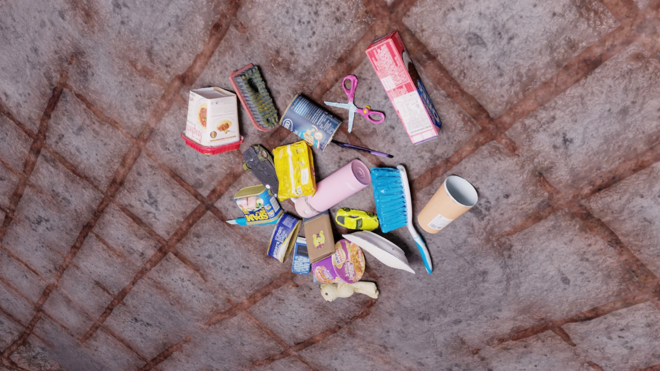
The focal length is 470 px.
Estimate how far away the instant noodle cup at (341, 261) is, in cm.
118.5
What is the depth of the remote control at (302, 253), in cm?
126.1
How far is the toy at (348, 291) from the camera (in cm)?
124.8
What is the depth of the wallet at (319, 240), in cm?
114.7
